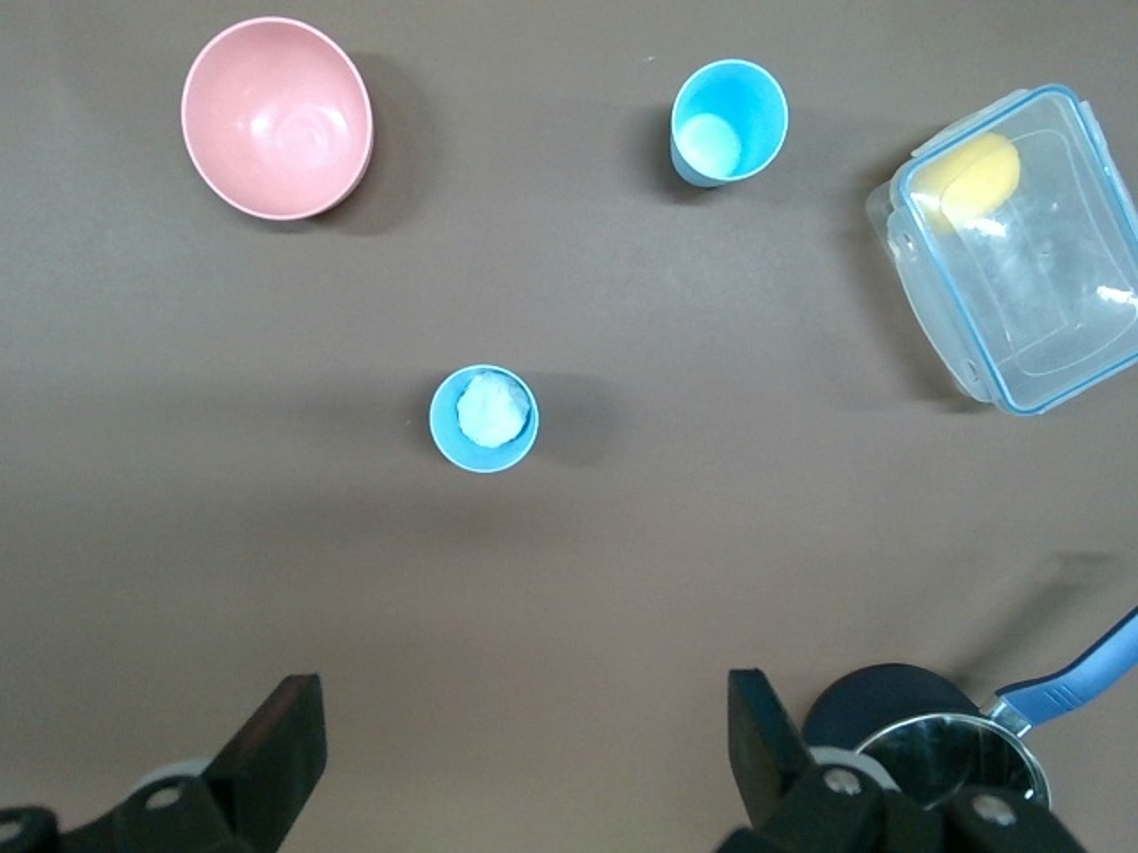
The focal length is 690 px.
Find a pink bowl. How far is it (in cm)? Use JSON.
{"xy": [278, 132], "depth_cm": 51.9}
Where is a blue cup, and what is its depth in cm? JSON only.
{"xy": [729, 111], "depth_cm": 50.5}
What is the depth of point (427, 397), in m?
0.563
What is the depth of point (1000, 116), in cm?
46.4
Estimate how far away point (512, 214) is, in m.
0.539
